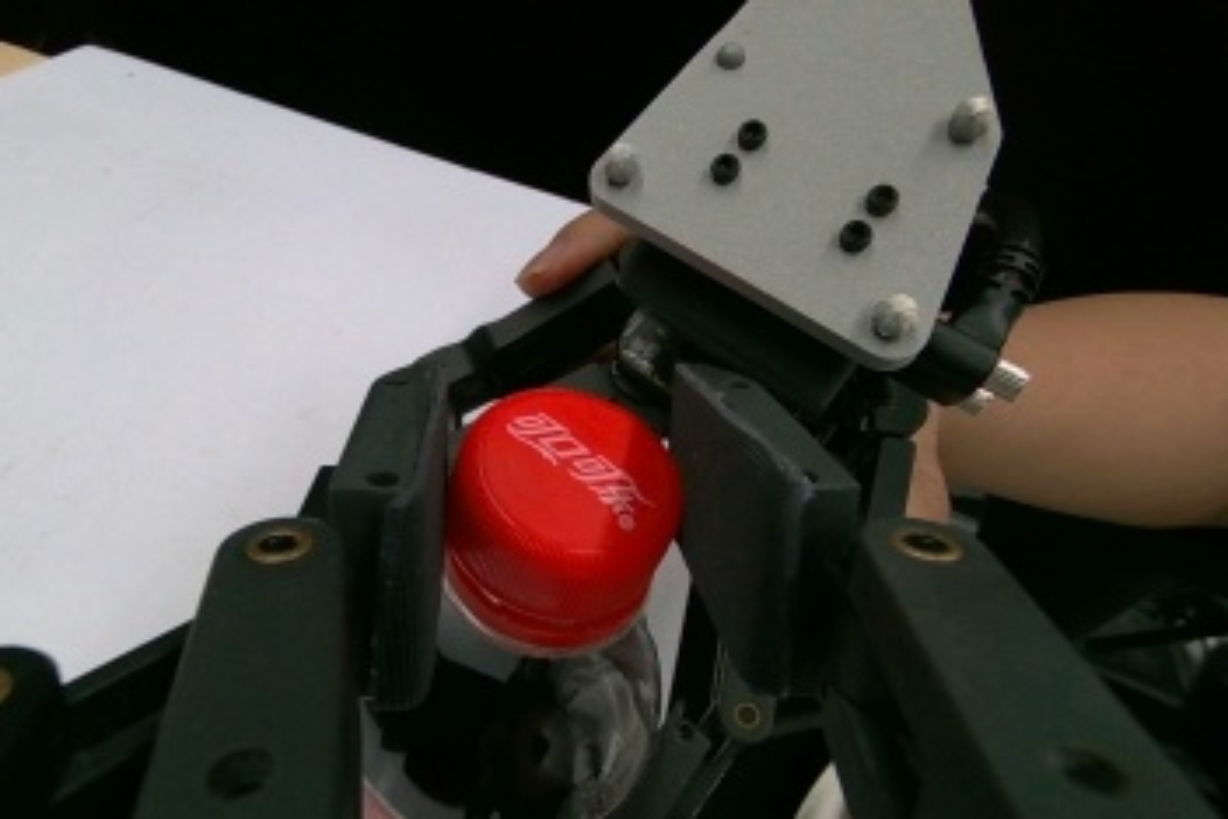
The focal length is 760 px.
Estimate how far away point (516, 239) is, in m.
0.471
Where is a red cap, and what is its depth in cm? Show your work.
Location: (565, 481)
Opposite edges: (517, 641), (597, 402)
Span in the image = √((597 − 517)² + (641 − 402)²) = 252 px
Real span ≈ 3.5 cm
Distance = focal length × real span / span in the image = 760 × 3.5 / 252 = 10.6 cm
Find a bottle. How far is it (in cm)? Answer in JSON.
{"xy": [512, 761], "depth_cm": 12.3}
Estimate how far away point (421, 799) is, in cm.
12.4
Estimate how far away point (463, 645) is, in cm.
12.6
